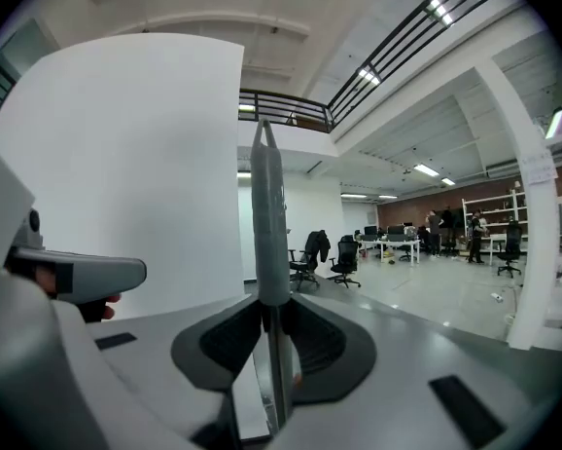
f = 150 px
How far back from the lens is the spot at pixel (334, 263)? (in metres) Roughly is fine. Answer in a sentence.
The spot at pixel (334, 263) lies at roughly 3.57 m from the camera.
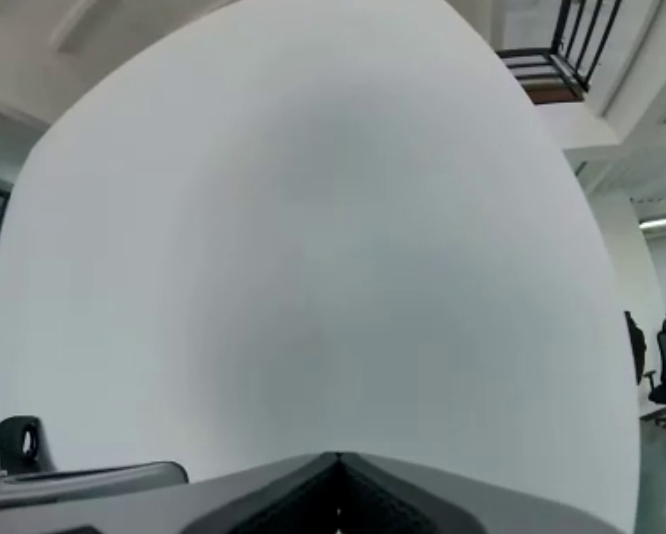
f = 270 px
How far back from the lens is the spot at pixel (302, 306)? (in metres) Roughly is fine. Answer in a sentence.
The spot at pixel (302, 306) lies at roughly 0.29 m from the camera.
